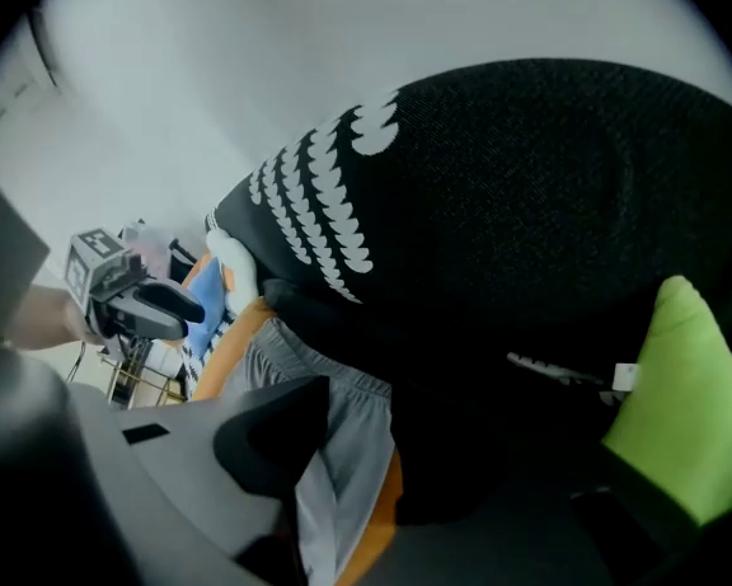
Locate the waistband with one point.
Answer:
(357, 378)

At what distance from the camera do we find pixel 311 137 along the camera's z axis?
17.1 centimetres

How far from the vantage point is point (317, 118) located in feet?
0.581

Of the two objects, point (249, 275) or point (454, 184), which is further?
point (249, 275)

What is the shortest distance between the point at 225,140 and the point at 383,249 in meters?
0.388

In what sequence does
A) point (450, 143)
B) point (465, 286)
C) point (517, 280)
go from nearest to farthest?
point (450, 143) < point (517, 280) < point (465, 286)

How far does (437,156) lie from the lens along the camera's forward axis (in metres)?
0.111

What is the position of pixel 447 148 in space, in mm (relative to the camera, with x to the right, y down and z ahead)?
(55, -97, 104)

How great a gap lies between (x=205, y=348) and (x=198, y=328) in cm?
10.7

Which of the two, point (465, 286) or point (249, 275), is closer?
point (465, 286)

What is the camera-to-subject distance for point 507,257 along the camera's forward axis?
0.415 ft

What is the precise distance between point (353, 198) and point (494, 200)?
12.4cm

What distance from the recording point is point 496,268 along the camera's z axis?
0.454 feet

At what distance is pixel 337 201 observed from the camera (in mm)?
189

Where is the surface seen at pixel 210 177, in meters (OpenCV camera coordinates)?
(-0.447, -0.328, 0.404)

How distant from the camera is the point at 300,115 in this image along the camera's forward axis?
178 mm

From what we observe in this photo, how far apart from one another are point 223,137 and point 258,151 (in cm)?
10.8

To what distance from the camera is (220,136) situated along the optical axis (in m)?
0.253
